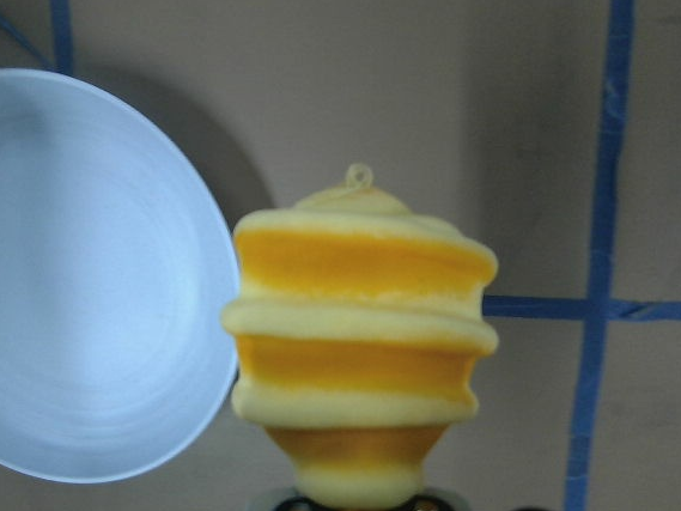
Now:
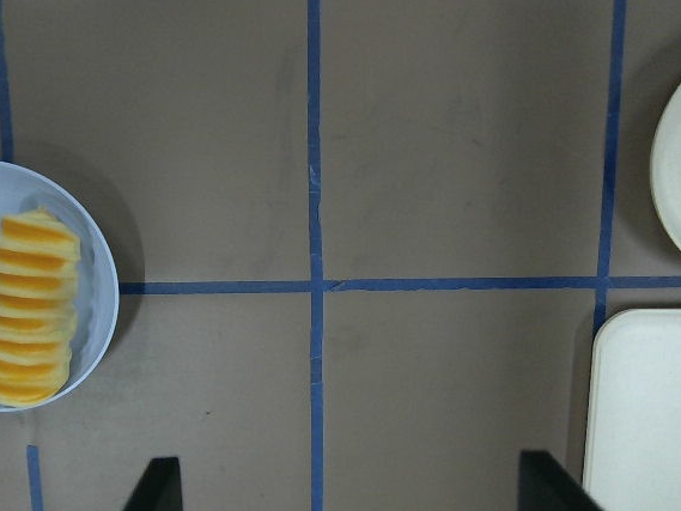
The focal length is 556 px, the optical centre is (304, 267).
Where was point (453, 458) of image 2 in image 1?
out of view
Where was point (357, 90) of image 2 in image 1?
out of view
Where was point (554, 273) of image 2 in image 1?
out of view
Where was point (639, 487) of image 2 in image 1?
out of view
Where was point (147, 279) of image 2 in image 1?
hidden
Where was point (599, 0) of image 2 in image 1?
out of view
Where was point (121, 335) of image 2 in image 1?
hidden
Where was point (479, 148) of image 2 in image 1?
out of view
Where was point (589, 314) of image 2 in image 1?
out of view
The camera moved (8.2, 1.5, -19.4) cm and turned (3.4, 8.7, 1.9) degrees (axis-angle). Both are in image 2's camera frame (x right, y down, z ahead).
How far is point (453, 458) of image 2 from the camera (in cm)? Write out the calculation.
Same point in image 1: out of view, so can't triangulate
Estimated depth ≈ 48.2 cm
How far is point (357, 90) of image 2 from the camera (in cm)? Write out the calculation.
Same point in image 1: out of view, so can't triangulate
Estimated depth ≈ 43.0 cm
